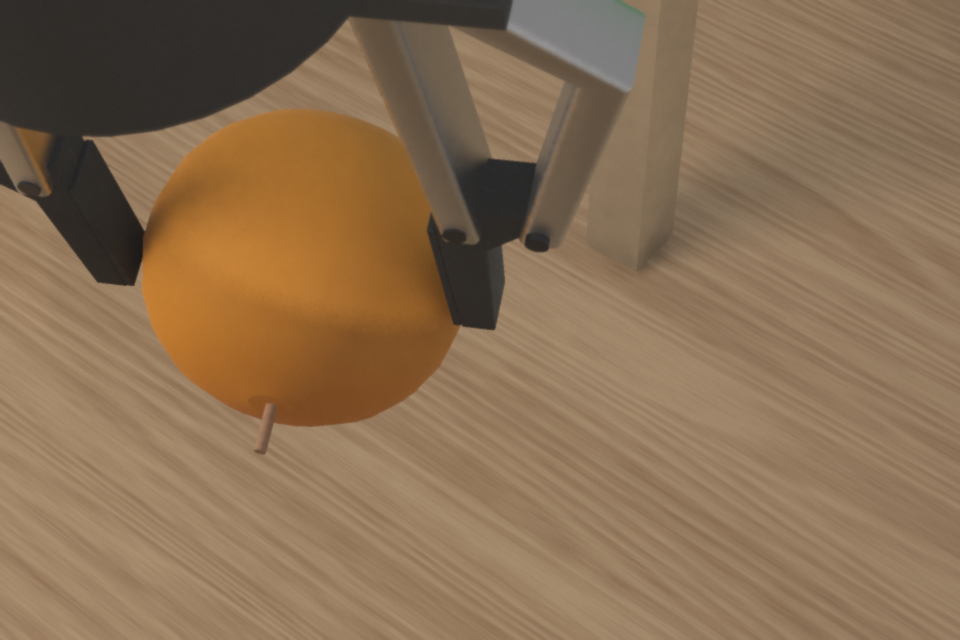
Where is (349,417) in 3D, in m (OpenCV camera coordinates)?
(-0.027, 0.020, 0.364)

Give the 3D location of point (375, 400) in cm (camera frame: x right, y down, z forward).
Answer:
(-2.1, 1.6, 35.8)

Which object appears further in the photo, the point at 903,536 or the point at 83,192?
the point at 903,536

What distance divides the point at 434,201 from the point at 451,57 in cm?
2.8

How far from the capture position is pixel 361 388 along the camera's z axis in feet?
1.16

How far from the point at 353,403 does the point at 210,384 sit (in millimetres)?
29

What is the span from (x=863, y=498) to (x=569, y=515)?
0.26 metres

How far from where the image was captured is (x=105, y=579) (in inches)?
58.19

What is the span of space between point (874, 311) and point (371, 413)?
53.33 inches

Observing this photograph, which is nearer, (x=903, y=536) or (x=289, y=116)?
(x=289, y=116)

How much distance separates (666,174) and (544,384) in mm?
226

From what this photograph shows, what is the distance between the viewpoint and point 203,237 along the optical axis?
342 mm

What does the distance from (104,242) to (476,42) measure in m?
1.59

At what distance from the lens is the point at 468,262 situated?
330mm

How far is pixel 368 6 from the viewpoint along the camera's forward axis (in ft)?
0.83

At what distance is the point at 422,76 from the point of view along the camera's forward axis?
275 millimetres

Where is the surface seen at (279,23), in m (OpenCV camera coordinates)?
(-0.027, -0.040, 0.236)

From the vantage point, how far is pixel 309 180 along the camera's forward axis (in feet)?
1.12

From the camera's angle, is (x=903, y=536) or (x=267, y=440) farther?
(x=903, y=536)

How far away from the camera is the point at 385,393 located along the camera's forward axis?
1.172 ft

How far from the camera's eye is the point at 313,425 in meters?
0.37
